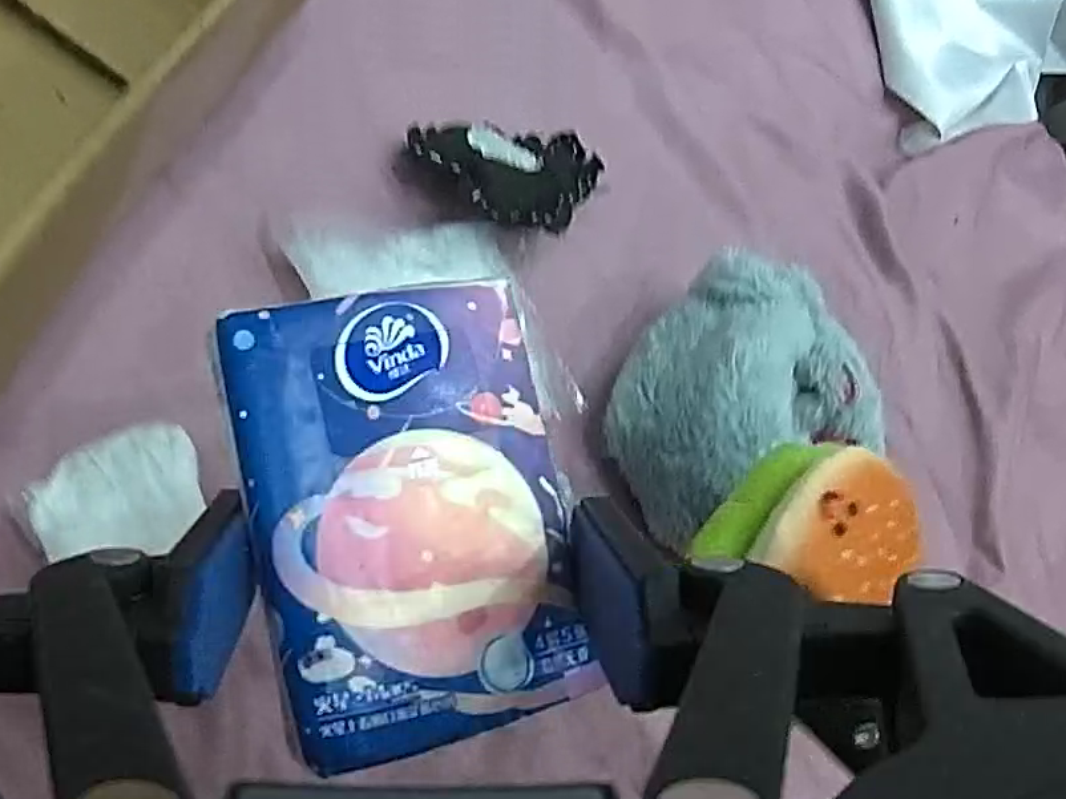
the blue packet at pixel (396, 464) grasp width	1.8 inches
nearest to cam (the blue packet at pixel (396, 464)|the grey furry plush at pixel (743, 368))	the blue packet
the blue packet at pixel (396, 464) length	2.6 inches
